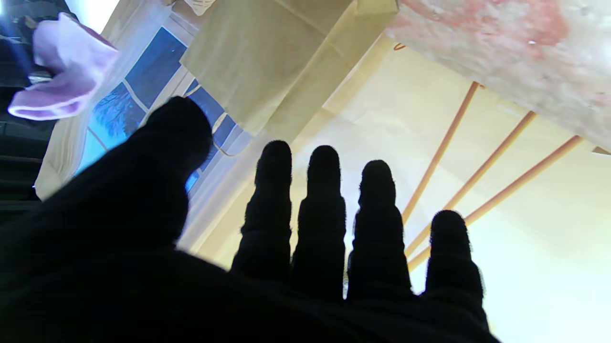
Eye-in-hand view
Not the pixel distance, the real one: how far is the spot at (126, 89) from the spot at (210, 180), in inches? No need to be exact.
Best guess: 17 inches.

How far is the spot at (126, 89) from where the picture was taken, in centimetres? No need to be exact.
It's about 77 centimetres away.

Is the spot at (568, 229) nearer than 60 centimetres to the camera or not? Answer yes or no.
Yes.

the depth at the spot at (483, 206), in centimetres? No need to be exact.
Around 42 centimetres.

